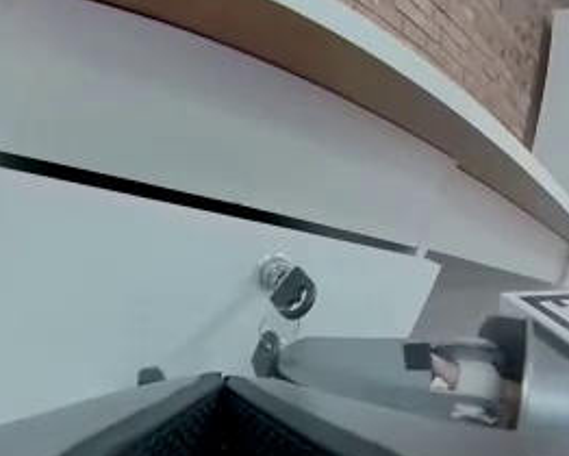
How long would a straight line from the surface at (144, 176) to the surface at (185, 66) be (centimetres)?
5.9 cm
What's the distance to the surface at (33, 1) from the camera position (centimetres)?
10.0 cm
For this image, determine the depth of the surface at (407, 146). In centimetres, please.
22.9 cm
distance camera the surface at (124, 111)
In centimetres, please.
13.7 cm
Give me the range from the camera to the surface at (313, 114). In centimetres, please.
18.5 cm
